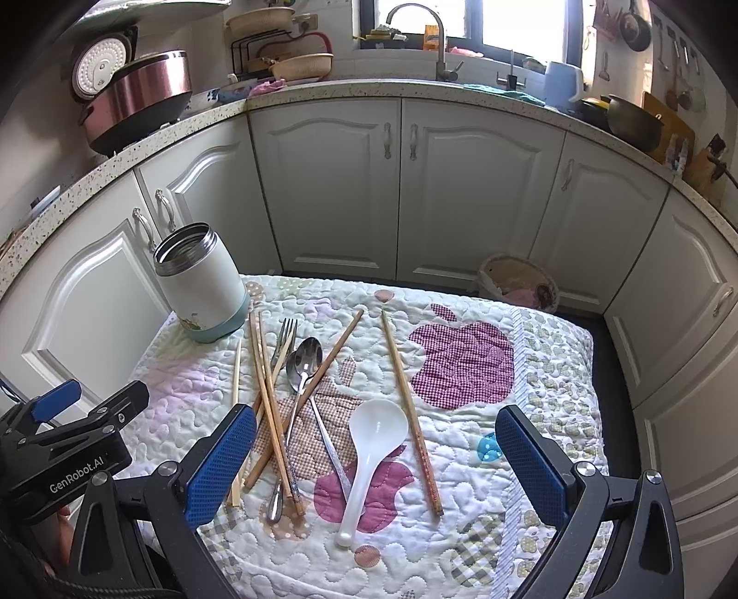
Quick one: depth of the spot at <193, 376>?
(a) 29.5cm (b) 15.9cm
a
How far does the spot at <487, 328> sit from the spot at <306, 431>?
(a) 11.9cm (b) 5.9cm (c) 23.9cm (d) 2.9cm
c
The spot at <528, 472> and the spot at <299, 523>: distance?
(a) 12.1cm (b) 20.9cm
b
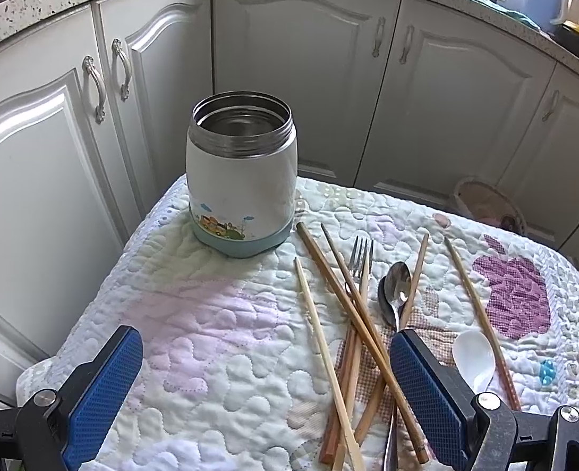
Quick one: depth of the spot at <414, 410>?
(a) 5.0cm (b) 9.1cm (c) 2.7cm
b
How far does the spot at <102, 247> sit from the spot at <352, 454>?
(a) 50.0cm (b) 24.6cm
a
The spot at <264, 464> and the spot at <414, 410>: distance?
(a) 6.2cm (b) 15.7cm (c) 9.9cm
b
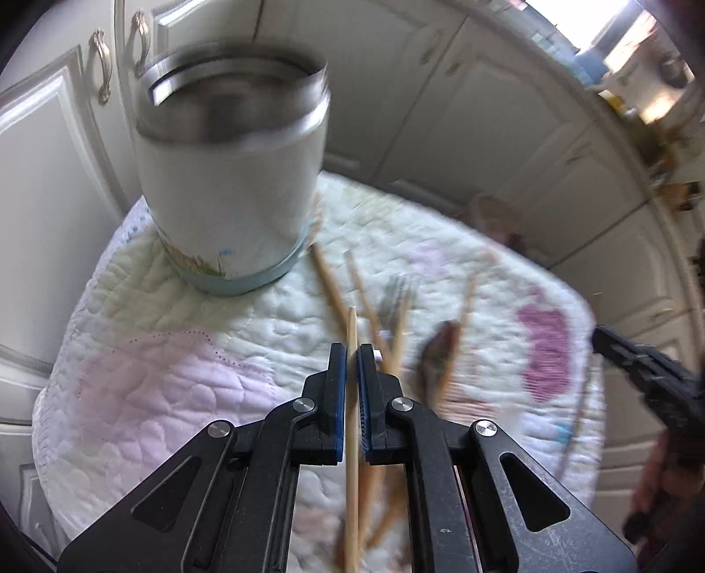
Quick one: depth of the spot at <387, 255>?
(a) 21.2cm (b) 10.7cm
a
How far does the spot at <387, 255> sit from the spot at <550, 232>?
(a) 150.8cm (b) 101.2cm (c) 68.0cm
b
The spot at <168, 282> and the spot at <580, 313>: distance?
(a) 24.9cm (b) 94.0cm (c) 48.3cm (d) 12.8cm
c
